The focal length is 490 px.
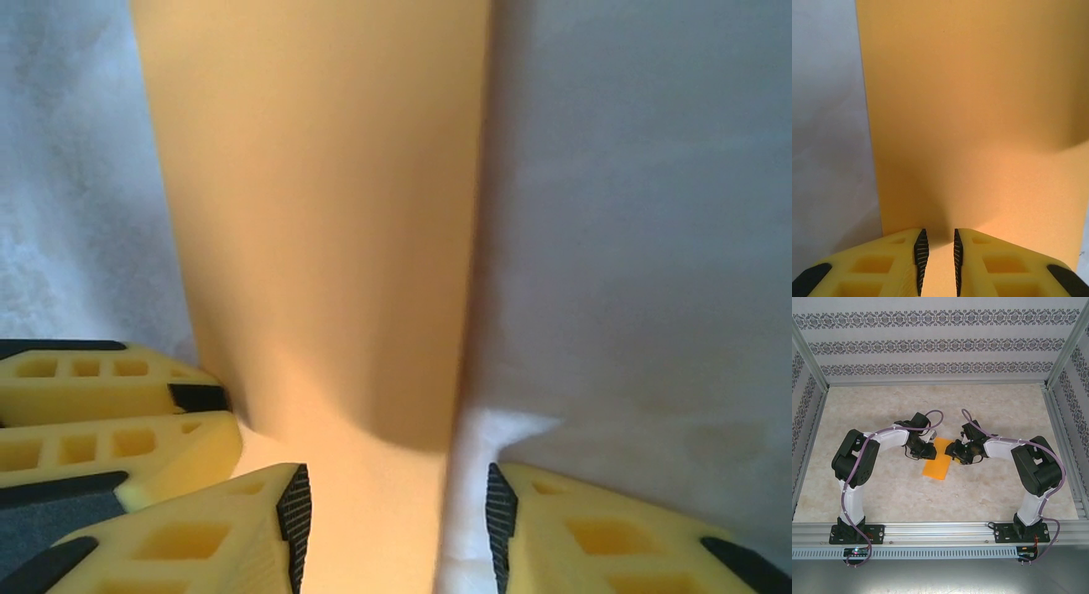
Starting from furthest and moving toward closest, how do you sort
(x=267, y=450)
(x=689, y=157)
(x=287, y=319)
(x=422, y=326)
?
(x=267, y=450), (x=287, y=319), (x=422, y=326), (x=689, y=157)

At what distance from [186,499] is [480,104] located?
0.074 m

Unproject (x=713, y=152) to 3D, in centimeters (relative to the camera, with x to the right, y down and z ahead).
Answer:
(3.6, -1.7, 5.4)

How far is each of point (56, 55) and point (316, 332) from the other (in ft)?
0.401

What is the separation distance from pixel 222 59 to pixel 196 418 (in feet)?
0.299

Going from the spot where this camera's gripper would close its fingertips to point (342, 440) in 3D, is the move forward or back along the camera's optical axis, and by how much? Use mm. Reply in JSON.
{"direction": "forward", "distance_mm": 29}

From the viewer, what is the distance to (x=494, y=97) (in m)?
0.068

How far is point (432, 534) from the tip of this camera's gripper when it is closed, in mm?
27

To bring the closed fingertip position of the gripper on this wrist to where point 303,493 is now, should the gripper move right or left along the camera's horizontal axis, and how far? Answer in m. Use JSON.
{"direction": "left", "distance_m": 0.018}

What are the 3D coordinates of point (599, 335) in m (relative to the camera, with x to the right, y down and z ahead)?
(0.029, 0.005, 0.070)

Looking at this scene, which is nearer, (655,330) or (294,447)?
(655,330)

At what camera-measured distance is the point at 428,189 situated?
0.080 metres

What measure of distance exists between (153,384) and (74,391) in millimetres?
20

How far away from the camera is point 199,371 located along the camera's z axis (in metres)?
0.153

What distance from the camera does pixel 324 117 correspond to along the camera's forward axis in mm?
89

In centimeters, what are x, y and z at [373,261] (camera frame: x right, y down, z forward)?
(-0.4, -0.8, 9.4)

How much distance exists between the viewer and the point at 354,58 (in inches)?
3.15

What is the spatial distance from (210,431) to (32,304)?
21.4 centimetres

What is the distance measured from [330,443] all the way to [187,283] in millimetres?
65

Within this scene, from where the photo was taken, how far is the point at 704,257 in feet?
0.192

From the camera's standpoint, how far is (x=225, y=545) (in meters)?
0.062

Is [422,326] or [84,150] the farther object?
[84,150]

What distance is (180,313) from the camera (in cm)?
15.4

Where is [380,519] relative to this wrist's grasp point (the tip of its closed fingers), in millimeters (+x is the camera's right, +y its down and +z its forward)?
(-5, 20, 31)

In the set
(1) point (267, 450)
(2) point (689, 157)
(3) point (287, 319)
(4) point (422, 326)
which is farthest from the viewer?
(1) point (267, 450)

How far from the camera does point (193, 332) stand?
15.3 centimetres

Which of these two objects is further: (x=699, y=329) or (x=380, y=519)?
(x=380, y=519)
